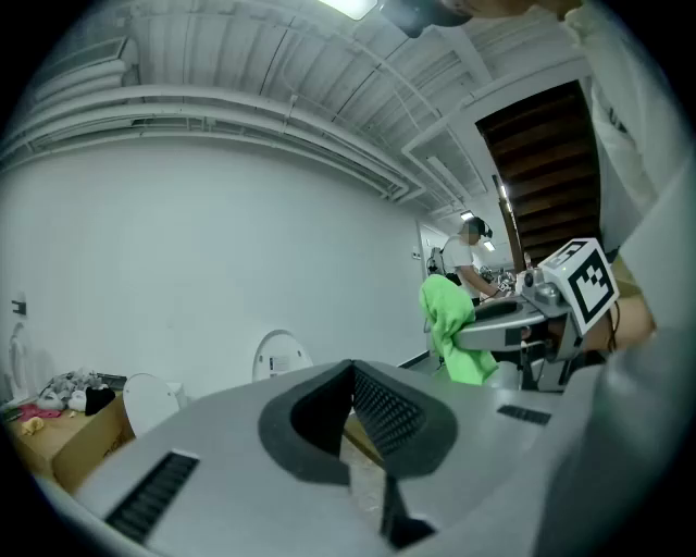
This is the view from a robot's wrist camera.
Camera-to-spot at (248, 346) range? Roughly is fine. -> 1.0 m
Which one is less deep in the scene, the spot at (278, 265) or the spot at (308, 227)? -> the spot at (278, 265)
Can you tell how far the spot at (290, 220) is from the camera? Roughly is fine. -> 1.3 m
